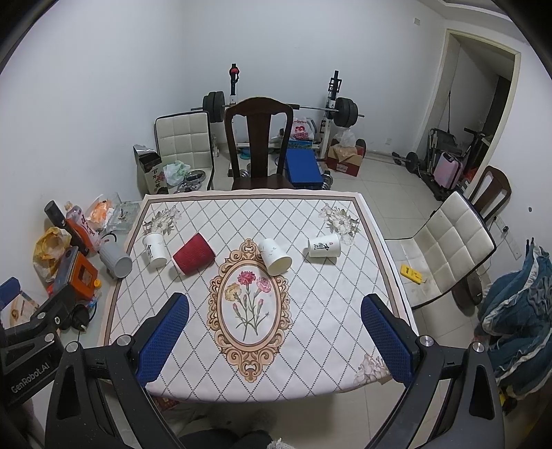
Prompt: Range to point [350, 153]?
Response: Roughly 202.2 cm.

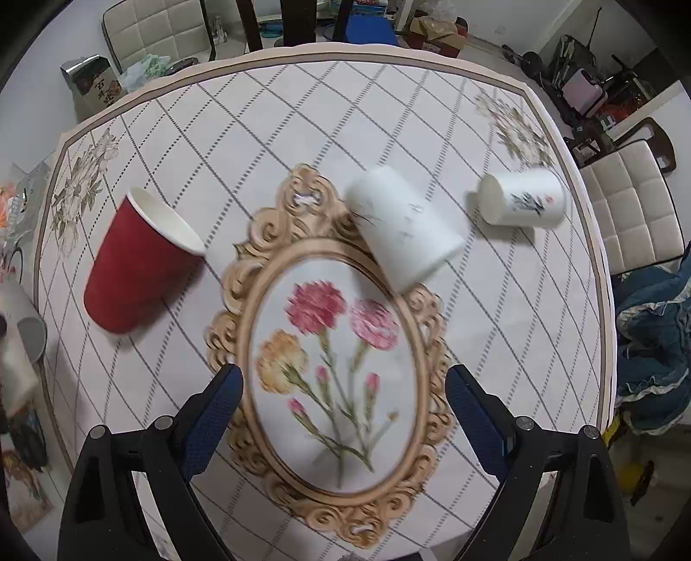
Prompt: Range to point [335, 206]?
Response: Roughly 23.4 cm.

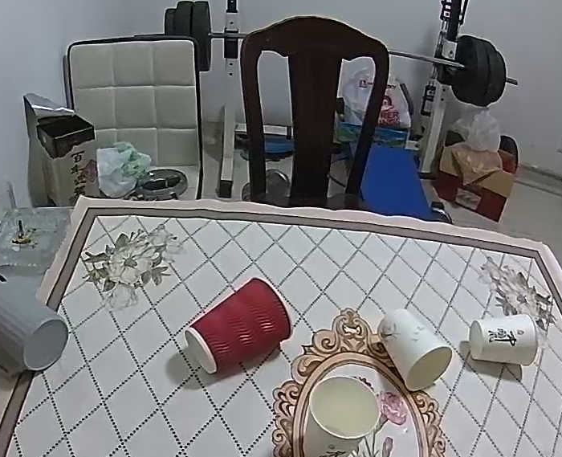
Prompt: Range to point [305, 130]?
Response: Roughly 141.3 cm.

